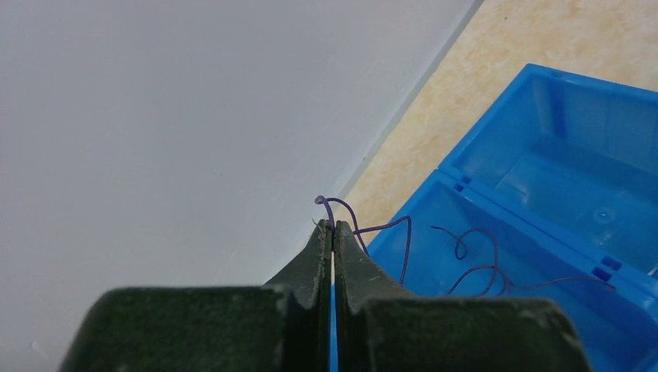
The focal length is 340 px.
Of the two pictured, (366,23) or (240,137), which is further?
(366,23)

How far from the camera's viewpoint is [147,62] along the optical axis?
1.194ft

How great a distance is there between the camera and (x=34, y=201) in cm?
34.9

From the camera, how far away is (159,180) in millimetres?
419

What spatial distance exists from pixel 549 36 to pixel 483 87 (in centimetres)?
11.7

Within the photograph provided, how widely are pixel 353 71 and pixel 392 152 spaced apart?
0.146 m

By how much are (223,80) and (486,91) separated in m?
0.387

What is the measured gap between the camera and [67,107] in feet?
1.108

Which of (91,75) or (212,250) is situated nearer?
(91,75)

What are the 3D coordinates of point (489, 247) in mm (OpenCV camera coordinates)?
(184, 73, 397)

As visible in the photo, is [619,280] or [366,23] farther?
[366,23]

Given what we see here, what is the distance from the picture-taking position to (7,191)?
0.334 m

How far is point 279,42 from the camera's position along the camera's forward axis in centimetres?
44.5

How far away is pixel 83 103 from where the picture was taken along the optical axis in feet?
1.129

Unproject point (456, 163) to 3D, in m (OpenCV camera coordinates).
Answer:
(0.132, -0.025, 0.361)

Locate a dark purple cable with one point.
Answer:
(408, 241)

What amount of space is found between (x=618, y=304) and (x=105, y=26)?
0.516 metres

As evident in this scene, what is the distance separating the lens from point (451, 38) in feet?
2.022
